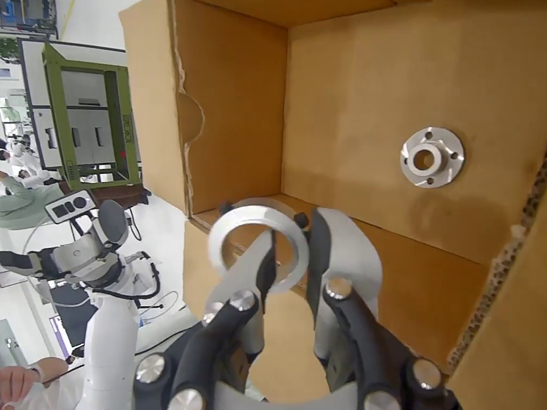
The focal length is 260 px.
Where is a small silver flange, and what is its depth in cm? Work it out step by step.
Position in the image: (432, 156)
Edge pixels: (403, 172), (460, 143)
Size in pixels = sqrt((460 - 403)^2 + (172 - 143)^2) = 64 px
Actual size ≈ 5.8 cm
Depth = focal length * actual size / size in pixels = 260 * 5.8 / 64 = 23.6 cm
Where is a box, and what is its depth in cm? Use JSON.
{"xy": [288, 81], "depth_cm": 34.3}
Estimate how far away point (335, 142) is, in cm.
32.1
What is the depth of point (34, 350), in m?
4.456
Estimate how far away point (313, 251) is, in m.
0.113
